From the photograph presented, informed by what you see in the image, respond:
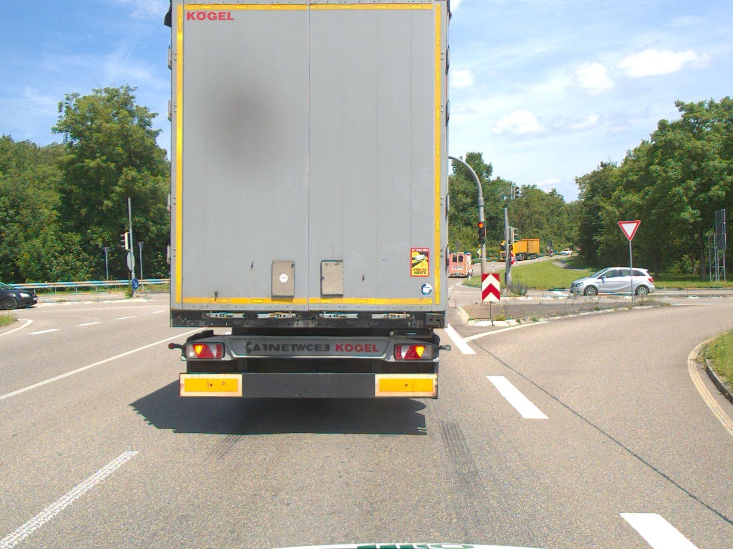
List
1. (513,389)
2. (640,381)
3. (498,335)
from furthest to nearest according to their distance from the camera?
(498,335) > (640,381) > (513,389)

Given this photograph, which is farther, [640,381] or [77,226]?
[77,226]

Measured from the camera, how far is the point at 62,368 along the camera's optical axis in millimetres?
11854

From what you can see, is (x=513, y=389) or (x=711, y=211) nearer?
(x=513, y=389)

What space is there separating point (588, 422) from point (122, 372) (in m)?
7.13

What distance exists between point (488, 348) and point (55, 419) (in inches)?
348

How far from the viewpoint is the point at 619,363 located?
12064mm

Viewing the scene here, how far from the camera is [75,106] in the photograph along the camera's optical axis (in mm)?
62817

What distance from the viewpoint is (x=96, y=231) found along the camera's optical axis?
54.9 m

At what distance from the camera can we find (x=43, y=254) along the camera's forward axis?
5364 centimetres

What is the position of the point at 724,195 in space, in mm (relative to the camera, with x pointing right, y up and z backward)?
(23808, 5043, -48851)

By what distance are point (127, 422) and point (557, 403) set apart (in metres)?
4.69

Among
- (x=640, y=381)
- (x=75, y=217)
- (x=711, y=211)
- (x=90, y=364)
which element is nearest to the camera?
(x=640, y=381)

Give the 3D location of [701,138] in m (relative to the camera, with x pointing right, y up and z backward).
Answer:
(23.42, 9.09, -51.32)

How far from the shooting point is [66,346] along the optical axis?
1552cm

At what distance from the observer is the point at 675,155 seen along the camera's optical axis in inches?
2016

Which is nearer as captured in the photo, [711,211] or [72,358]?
[72,358]

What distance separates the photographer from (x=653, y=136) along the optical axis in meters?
53.5

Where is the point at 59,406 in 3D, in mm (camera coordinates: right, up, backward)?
(-3508, -1434, -8521)

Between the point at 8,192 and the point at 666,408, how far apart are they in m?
64.1

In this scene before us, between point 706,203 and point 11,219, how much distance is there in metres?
54.6

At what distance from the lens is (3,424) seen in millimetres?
7505

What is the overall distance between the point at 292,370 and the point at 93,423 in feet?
6.77
